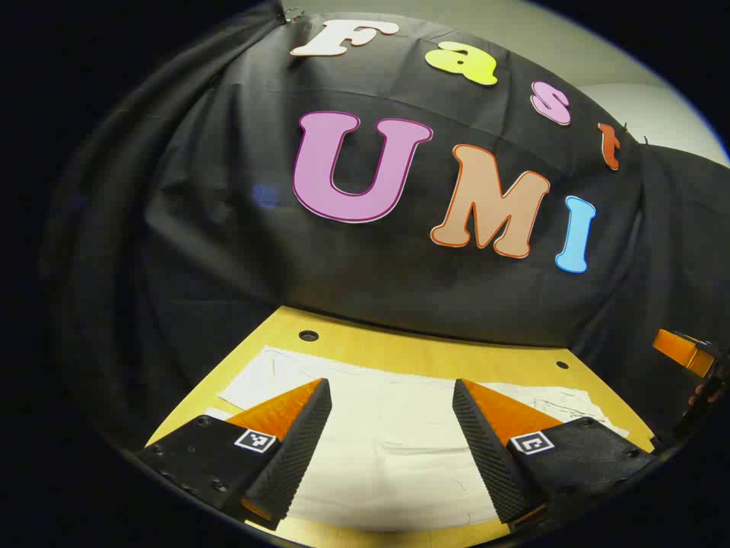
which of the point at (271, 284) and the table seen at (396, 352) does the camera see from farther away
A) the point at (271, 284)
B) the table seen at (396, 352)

A) the point at (271, 284)

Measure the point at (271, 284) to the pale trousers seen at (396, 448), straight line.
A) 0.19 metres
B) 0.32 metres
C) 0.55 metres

C) 0.55 metres

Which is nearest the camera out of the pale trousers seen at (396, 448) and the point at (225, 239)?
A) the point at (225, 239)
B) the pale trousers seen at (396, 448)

B) the pale trousers seen at (396, 448)

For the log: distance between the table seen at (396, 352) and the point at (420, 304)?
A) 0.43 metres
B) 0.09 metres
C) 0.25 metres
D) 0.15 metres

D) 0.15 metres

